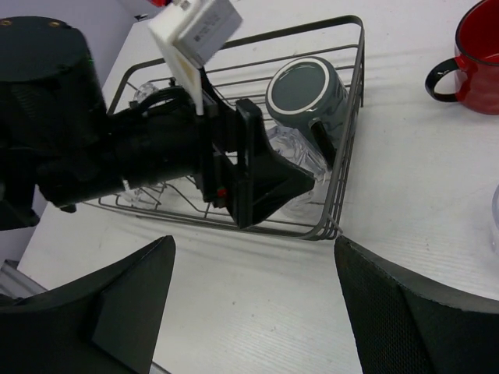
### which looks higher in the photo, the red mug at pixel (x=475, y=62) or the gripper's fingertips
the red mug at pixel (x=475, y=62)

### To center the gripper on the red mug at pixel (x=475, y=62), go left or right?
right

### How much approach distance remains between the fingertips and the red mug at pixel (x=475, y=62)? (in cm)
18

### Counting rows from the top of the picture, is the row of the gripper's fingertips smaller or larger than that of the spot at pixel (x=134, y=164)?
larger

